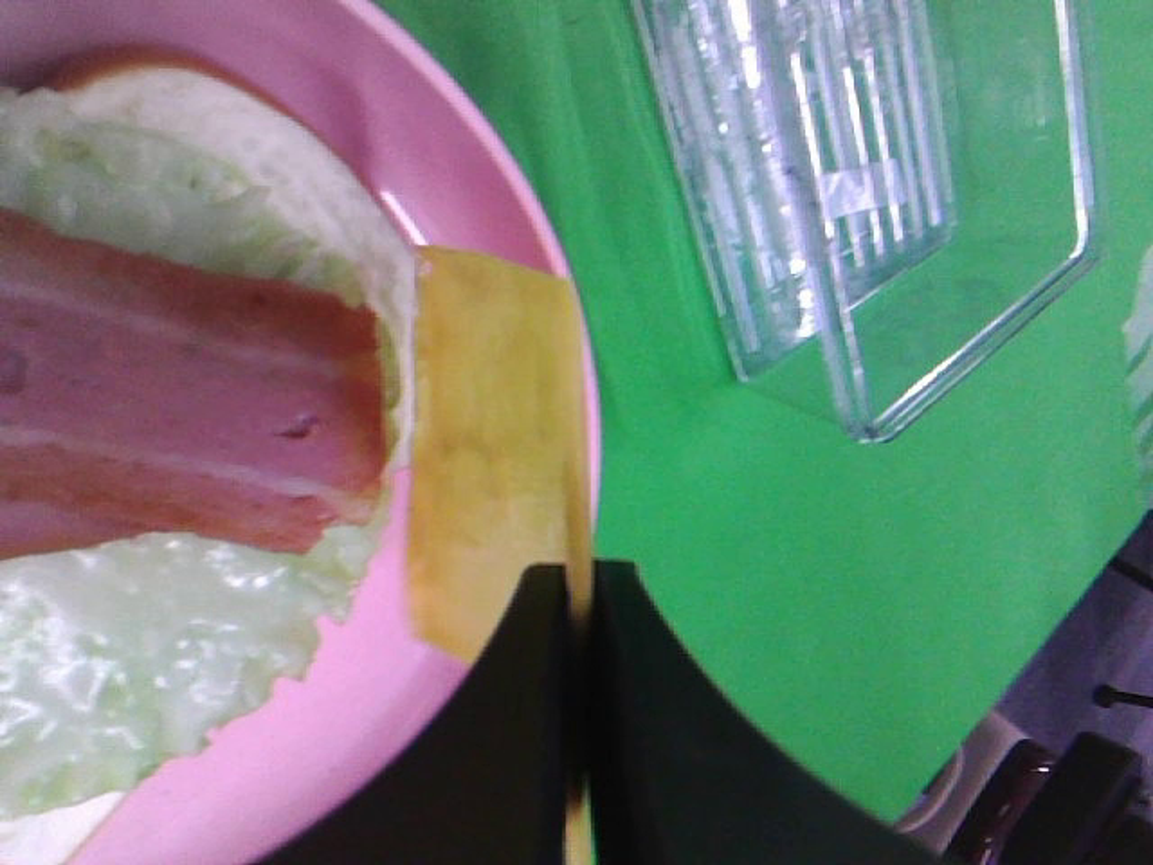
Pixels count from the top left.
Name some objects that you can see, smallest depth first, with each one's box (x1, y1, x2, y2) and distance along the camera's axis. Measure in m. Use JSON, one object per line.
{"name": "sandwich", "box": [0, 50, 416, 820], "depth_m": 0.146}
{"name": "pink plate", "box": [0, 0, 567, 865], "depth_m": 0.164}
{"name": "clear plastic container", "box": [634, 0, 1095, 440], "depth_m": 0.302}

